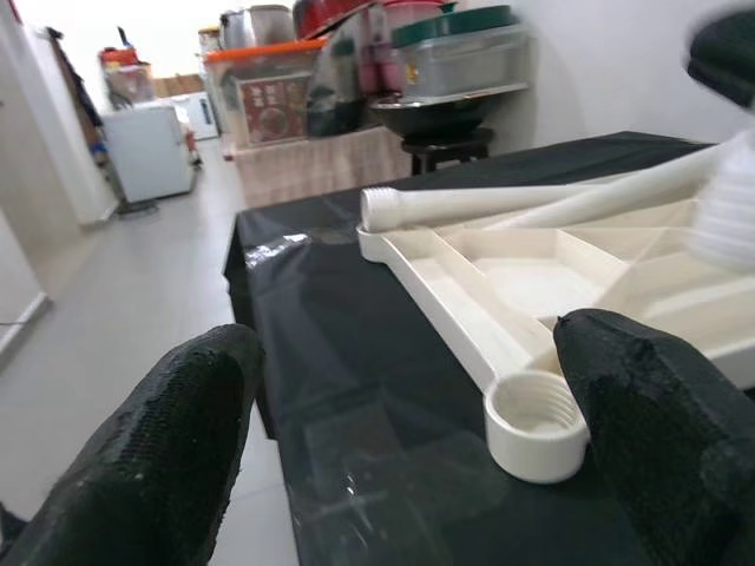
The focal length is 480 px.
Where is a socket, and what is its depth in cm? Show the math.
Location: (534, 423)
Edge pixels: (516, 373), (553, 483)
Apparent size = √((553 − 516)² + (483 − 373)²) = 116 px
Physical size ≈ 6.2 cm
Distance = focal length × physical size / apparent size = 480 × 6.2 / 116 = 25.7 cm
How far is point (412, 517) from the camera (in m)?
0.252
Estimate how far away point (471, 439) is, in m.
0.292
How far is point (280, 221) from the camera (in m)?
0.723
